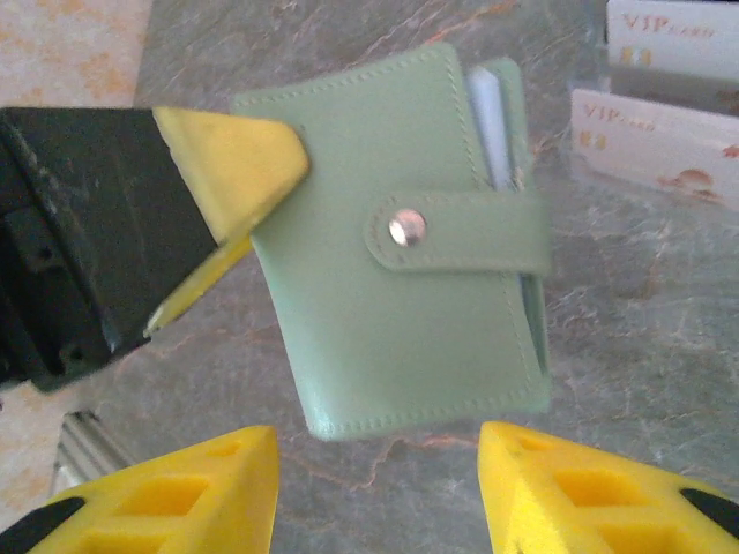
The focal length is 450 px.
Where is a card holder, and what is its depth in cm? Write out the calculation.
Position in the image: (404, 242)
Endpoints: (374, 64), (429, 423)
Size in pixels = sqrt((429 - 374)^2 + (423 - 64)^2) = 363 px
Actual size ≈ 10.2 cm
Depth = focal length * actual size / size in pixels = 450 * 10.2 / 363 = 12.6 cm
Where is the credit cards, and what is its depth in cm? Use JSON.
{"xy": [658, 143], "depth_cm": 19.2}
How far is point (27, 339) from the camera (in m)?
0.103
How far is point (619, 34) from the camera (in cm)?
18.0
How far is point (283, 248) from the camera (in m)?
0.134
